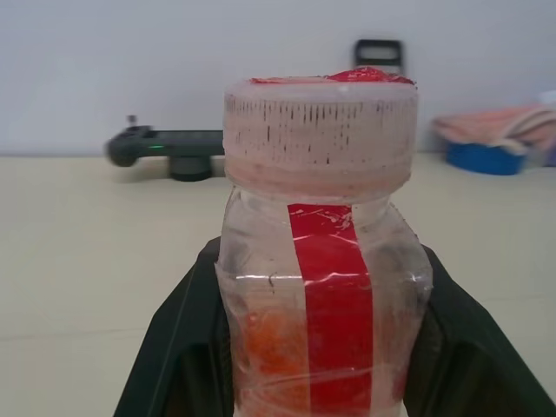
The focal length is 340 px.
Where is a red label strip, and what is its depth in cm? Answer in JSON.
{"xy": [339, 291], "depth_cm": 5.7}
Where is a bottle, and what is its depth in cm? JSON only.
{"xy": [323, 269], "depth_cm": 5.9}
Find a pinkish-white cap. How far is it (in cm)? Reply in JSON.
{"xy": [317, 136], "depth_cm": 5.8}
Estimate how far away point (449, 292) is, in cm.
6.6
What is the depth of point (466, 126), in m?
0.544
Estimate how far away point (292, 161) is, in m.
0.060
